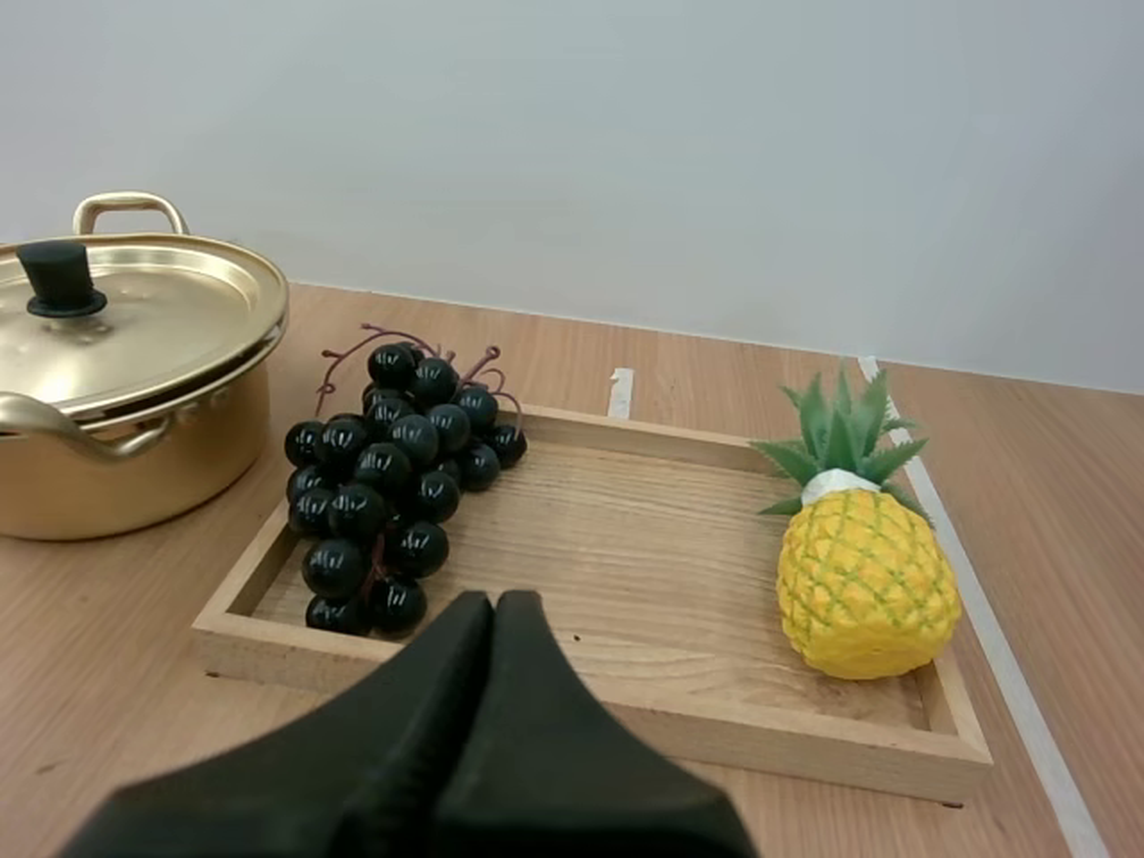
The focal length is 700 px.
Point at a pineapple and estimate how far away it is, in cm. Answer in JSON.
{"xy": [867, 588], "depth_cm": 22.0}
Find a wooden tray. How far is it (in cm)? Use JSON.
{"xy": [621, 519], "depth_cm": 31.2}
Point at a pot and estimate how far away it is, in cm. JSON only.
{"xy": [140, 338], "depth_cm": 27.8}
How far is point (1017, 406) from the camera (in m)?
0.441
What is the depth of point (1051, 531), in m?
0.343
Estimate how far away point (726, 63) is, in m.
0.383
